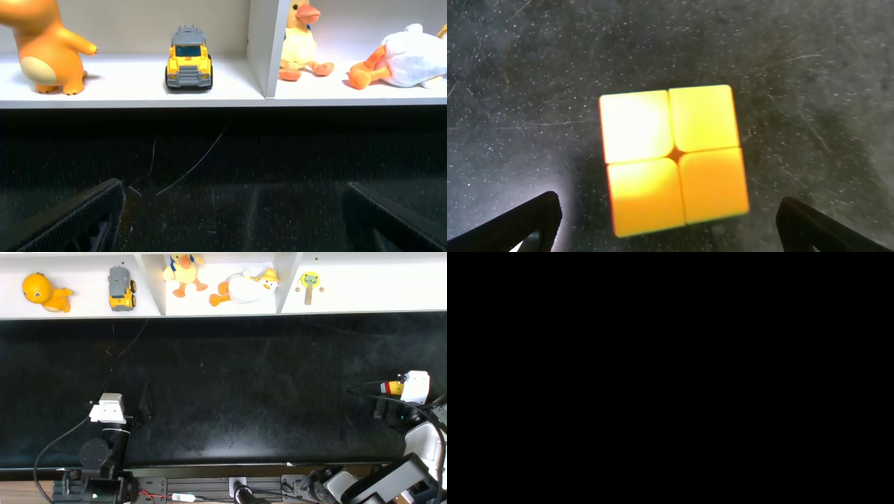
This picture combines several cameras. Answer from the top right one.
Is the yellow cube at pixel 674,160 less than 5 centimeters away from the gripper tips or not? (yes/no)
Yes

